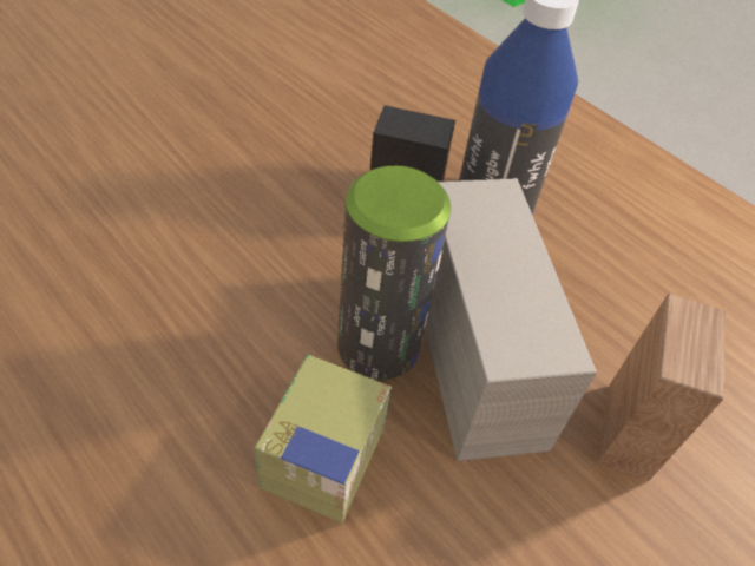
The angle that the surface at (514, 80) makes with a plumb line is 27 deg.
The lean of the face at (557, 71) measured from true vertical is 27 deg.
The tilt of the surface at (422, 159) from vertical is 0 deg.
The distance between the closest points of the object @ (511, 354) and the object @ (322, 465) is 0.04 meters.
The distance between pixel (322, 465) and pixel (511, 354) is 0.11 meters.
